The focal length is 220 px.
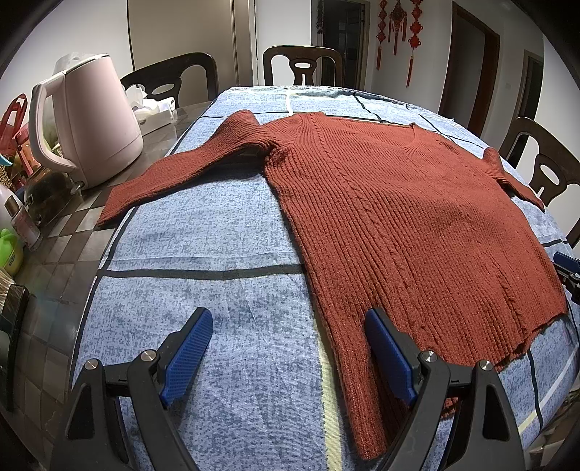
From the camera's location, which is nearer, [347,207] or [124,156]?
[347,207]

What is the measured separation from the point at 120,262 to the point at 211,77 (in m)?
0.757

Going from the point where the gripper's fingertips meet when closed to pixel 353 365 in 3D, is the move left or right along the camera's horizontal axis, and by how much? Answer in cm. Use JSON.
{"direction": "right", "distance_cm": 3.3}

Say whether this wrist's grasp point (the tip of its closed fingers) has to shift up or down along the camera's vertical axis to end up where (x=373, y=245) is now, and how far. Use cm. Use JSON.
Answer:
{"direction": "up", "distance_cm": 3.7}

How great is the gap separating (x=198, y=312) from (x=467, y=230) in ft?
0.711

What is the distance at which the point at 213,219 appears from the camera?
165mm

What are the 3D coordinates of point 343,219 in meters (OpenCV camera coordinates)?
(0.041, -0.021, 0.155)

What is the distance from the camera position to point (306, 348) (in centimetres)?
10.5

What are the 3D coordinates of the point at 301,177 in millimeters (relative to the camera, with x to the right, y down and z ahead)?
(13, -63, 189)

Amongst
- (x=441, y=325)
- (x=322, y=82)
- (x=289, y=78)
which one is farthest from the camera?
(x=322, y=82)

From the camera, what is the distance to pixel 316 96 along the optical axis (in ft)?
1.411

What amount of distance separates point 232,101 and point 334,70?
2.819 feet

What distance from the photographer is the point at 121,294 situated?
11.9cm

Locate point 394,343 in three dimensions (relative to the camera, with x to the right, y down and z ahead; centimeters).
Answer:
(4.6, 4.0, 8.1)

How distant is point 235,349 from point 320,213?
108 mm

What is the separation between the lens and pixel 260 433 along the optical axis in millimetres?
75

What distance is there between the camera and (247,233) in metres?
0.155

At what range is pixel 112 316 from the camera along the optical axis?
0.353 ft

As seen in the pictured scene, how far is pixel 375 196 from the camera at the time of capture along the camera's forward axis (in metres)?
0.170

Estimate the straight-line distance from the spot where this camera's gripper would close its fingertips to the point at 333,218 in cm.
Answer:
7.1

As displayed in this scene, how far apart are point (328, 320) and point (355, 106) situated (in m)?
0.473

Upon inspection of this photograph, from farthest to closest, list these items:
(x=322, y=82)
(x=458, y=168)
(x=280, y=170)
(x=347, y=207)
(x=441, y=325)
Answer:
(x=322, y=82) > (x=458, y=168) > (x=280, y=170) > (x=347, y=207) > (x=441, y=325)

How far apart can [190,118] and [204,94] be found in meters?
0.371

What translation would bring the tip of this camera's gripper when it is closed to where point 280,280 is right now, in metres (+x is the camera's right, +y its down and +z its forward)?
(-0.003, -0.016, 0.001)

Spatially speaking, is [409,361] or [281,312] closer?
[409,361]

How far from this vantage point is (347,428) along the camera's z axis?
0.253 ft

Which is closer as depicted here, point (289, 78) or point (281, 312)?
point (281, 312)
